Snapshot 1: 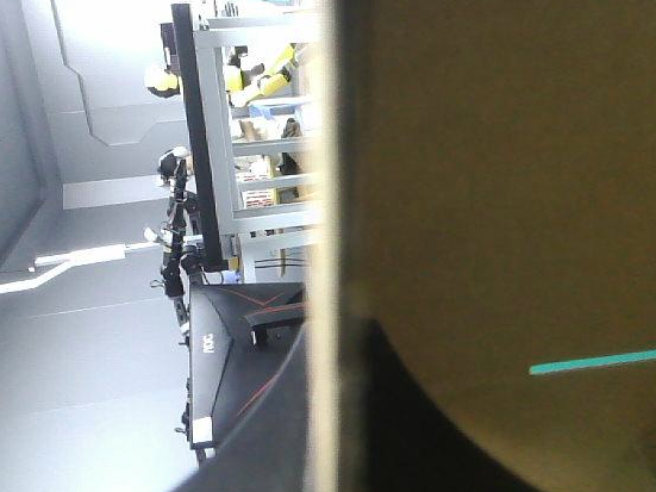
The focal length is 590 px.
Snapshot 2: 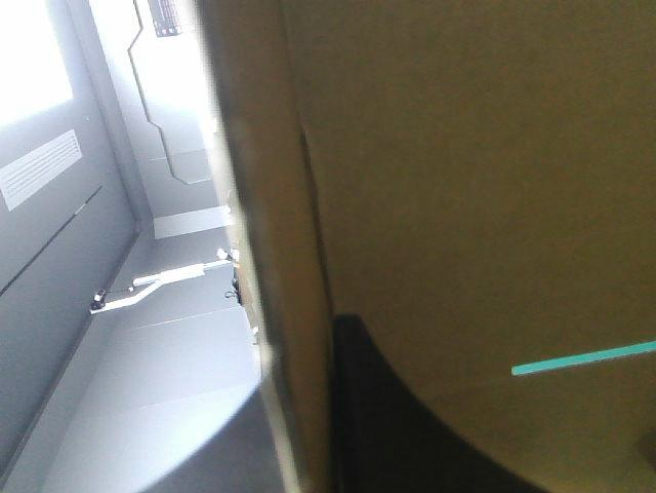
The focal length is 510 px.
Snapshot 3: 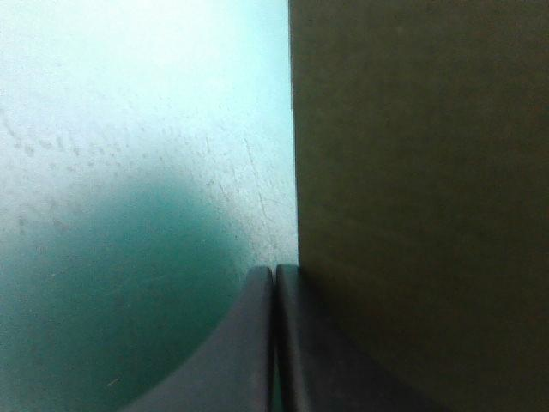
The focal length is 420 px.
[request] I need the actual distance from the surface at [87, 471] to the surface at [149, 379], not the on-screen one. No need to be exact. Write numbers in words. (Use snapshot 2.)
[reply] sixty-five centimetres
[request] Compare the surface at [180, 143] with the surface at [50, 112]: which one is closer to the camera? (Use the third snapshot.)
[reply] the surface at [50, 112]
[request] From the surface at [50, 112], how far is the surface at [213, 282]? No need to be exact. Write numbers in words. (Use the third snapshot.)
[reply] seventeen centimetres
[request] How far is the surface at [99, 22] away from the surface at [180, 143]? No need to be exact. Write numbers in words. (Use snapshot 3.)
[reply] eleven centimetres
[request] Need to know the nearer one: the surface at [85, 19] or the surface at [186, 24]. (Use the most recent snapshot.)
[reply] the surface at [85, 19]
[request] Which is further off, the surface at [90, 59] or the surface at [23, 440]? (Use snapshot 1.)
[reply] the surface at [90, 59]
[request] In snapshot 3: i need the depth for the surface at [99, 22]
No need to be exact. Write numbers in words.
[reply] thirty-two centimetres
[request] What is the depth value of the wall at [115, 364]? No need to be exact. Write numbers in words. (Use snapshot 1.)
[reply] three hundred twenty-six centimetres
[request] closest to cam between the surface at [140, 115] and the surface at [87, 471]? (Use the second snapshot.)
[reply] the surface at [87, 471]
